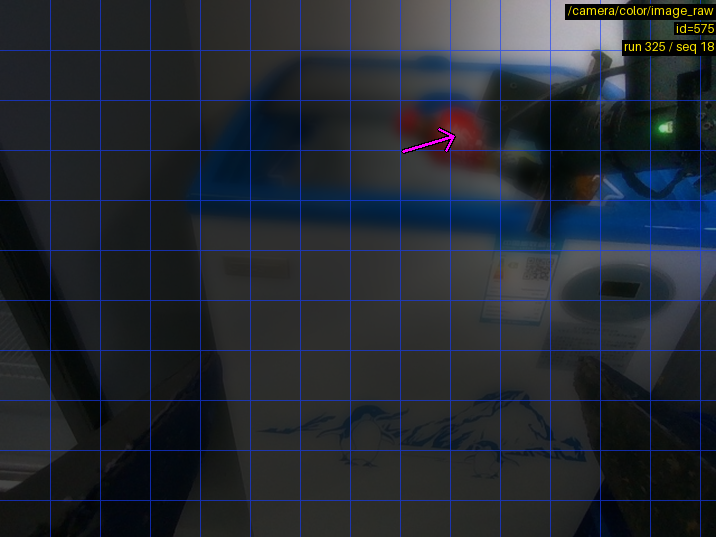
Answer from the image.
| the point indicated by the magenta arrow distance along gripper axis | 29.9 centimetres |
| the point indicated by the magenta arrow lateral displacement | 7.1 centimetres right |
